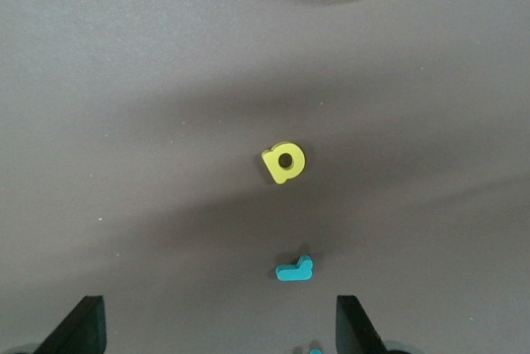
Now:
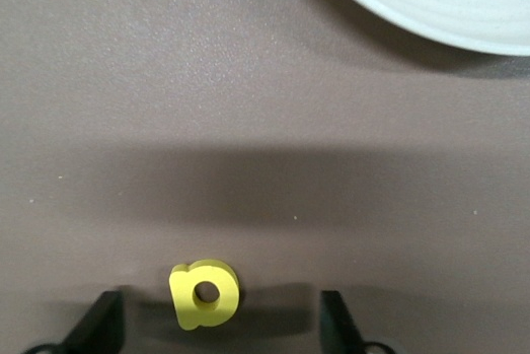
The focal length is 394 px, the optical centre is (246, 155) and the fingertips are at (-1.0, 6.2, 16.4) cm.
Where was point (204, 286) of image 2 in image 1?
[283, 158]
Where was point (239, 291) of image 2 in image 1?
[303, 154]
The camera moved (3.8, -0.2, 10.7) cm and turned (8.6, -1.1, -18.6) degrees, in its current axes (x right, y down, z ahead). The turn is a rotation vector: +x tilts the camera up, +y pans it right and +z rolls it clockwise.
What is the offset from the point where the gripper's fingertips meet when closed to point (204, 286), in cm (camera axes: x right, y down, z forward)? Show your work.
Match in image 1: (283, 158)
Lens distortion: small
Corrected for the turn = (283, 158) rotated by (-8.6, 1.1, 18.6) degrees = (279, 230)
Disparity in x = 279 - 204 = 75 px
Pixels from centre = 279 - 246 = 33 px
Depth = (focal length × move right - pixels from centre × move ahead) / disparity = (394 × 3.8 - 33 × 10.7) / 75 = (1497.2 - 353.1) / 75 = 1144.1 / 75 = 15.3 cm
Right of the camera = (x - centre x) × depth / focal length = (204 - 246) × 15.3 / 394 = -1.6 cm
Down from the camera = (y - centre y) × depth / focal length = (286 - 155) × 15.3 / 394 = 5.1 cm
Offset = (right, down, depth) - fingertips = (-1.6, 5.1, 15.3) - (-1.0, 6.2, 16.4) = (-0.6, -1.1, -1.1) cm
Would the fingertips close on that exact spot? maybe
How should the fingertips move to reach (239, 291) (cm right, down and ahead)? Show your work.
Match in image 1: (303, 154)
Lens distortion: small
Corrected for the turn = (303, 154) rotated by (-8.6, 1.1, 18.6) degrees = (299, 233)
Disparity in x = 299 - 239 = 60 px
Pixels from centre = 299 - 246 = 53 px
Depth = (focal length × move right - pixels from centre × move ahead) / disparity = (394 × 3.8 - 53 × 10.7) / 60 = (1497.2 - 567.1) / 60 = 930.1 / 60 = 15.5 cm
Right of the camera = (x - centre x) × depth / focal length = (239 - 246) × 15.5 / 394 = -0.3 cm
Down from the camera = (y - centre y) × depth / focal length = (291 - 155) × 15.5 / 394 = 5.4 cm
Offset = (right, down, depth) - fingertips = (-0.3, 5.4, 15.5) - (-1.0, 6.2, 16.4) = (0.7, -0.8, -0.9) cm
Would the fingertips close on that exact spot? yes
